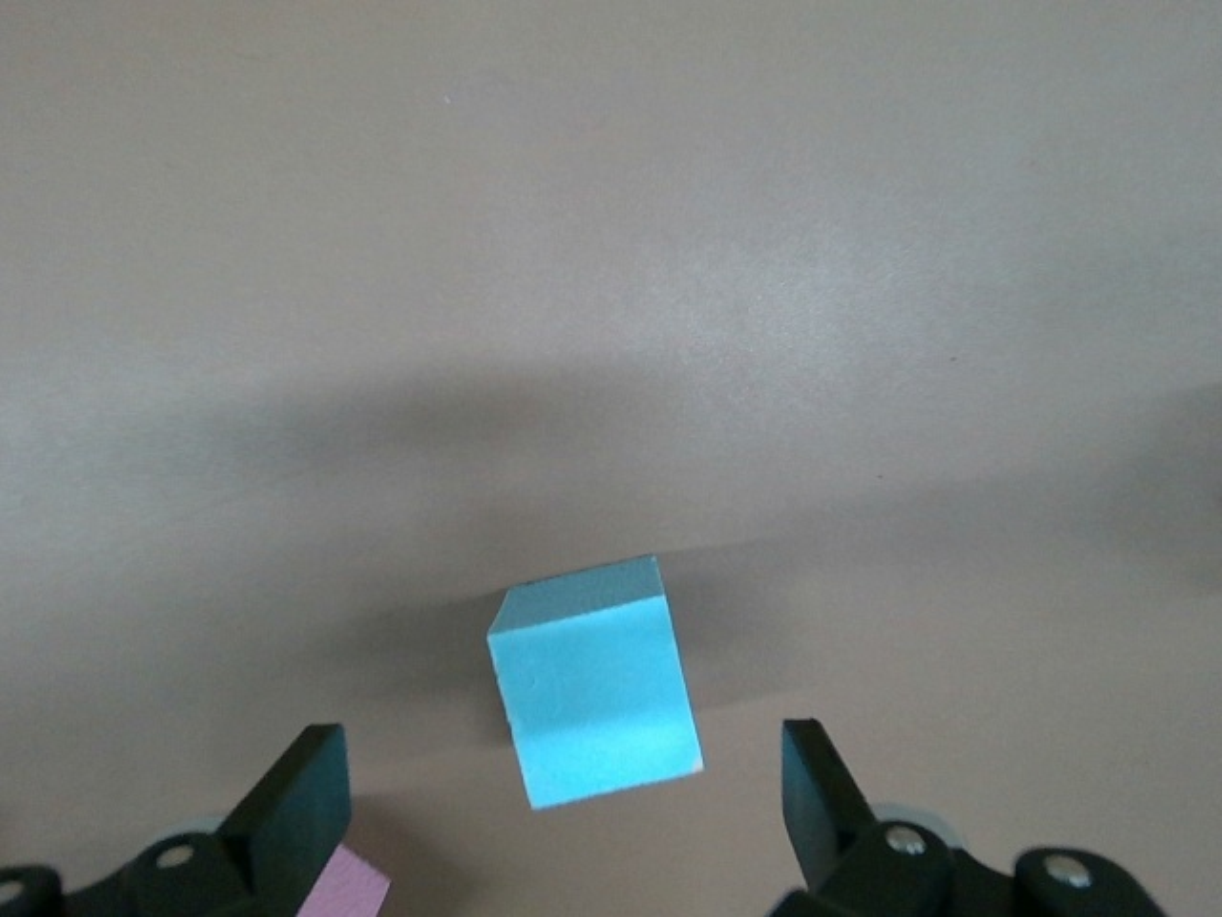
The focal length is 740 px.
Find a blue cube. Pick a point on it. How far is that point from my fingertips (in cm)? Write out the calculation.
Where the fingertips would meet: at (566, 730), depth ≈ 16.4 cm
Blue cube: at (587, 682), depth ≈ 23.7 cm
Ahead = object depth − fingertip depth = 23.7 − 16.4 = 7.3 cm
Right of the fingertips ≈ 0.2 cm
Down from the fingertips ≈ 1.1 cm
Total distance = √(ahead² + right² + down²) = √(7.3² + 0.2² + 1.1²) = 7.4 cm
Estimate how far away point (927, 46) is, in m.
0.271
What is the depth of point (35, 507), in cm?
29.0
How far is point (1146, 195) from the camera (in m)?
0.277
